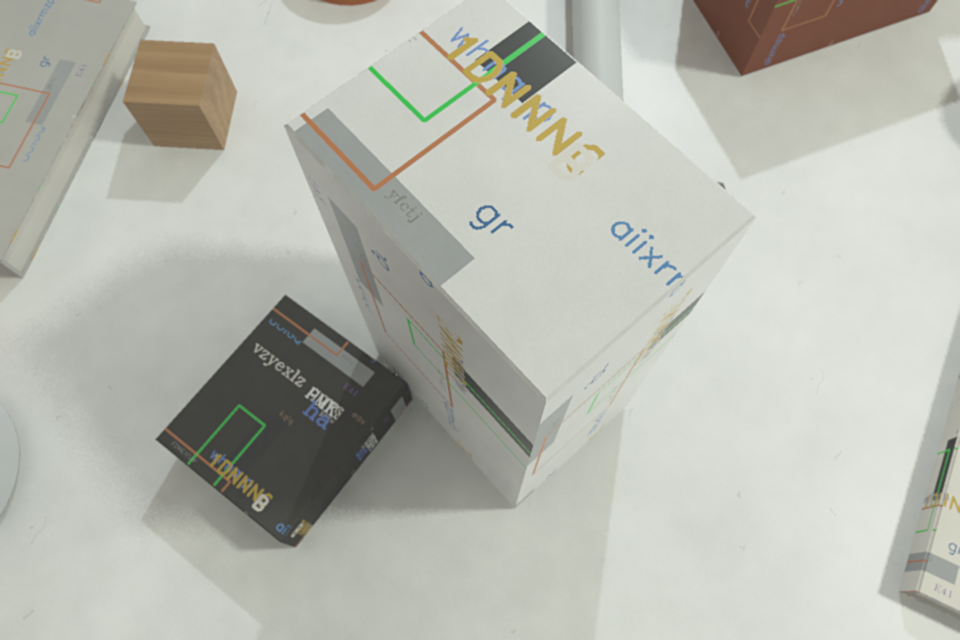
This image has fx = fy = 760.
- Could you estimate how far the box near [511, 234] is from the camera, in centimeters? Format: JSON
- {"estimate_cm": 17.2}
- Compare the depth of the spot at pixel [884, 601] and the cube near [181, 94]. Which is farther? Format: JSON
- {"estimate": "cube near [181, 94]"}
- Now find how far the cube near [181, 94] is from the box near [511, 234]. Report lengths in centimeters. Format: JSON
- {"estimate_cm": 25.1}
- Based on this photo, what's the distance between the spot at pixel [362, 408] and the spot at pixel [447, 347], in centimeters? Format: JSON
- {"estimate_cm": 11.6}
- What's the camera's distance to the spot at pixel [191, 615], in centimeters? Format: JSON
- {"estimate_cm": 30.8}
- In this photo, does the spot at pixel [265, 545] lie less than 60cm from the point the shot was taken from? Format: JSON
- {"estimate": true}
